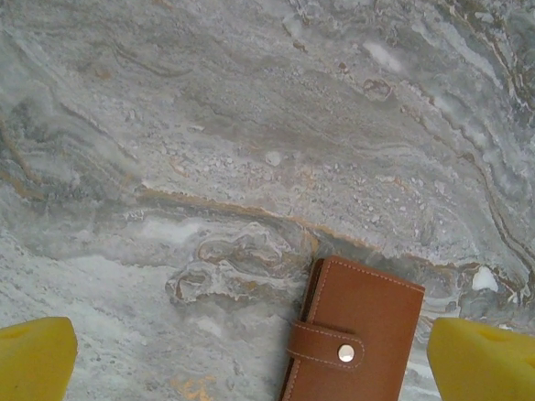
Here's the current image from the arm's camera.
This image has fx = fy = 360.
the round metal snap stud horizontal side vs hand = Right.
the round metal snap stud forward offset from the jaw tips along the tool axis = 8.3 centimeters.
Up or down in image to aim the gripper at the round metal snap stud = Down.
